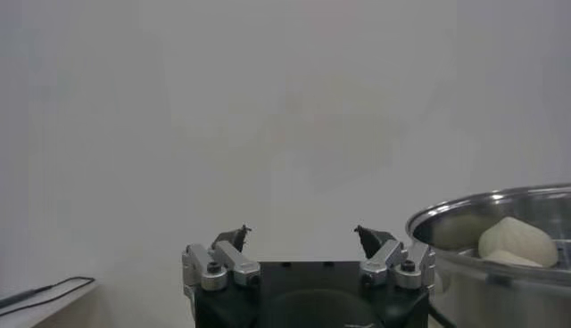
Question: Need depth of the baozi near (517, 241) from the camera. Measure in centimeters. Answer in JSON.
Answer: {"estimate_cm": 33.6}

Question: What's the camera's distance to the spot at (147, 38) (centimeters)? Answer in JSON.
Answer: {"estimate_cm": 61.2}

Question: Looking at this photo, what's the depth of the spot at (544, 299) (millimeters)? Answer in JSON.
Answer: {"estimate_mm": 189}

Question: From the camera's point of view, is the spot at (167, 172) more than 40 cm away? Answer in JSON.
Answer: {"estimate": true}

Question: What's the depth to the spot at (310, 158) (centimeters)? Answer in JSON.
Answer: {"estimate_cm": 62.6}

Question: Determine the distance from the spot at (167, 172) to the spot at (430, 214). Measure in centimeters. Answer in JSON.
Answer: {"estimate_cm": 51.2}

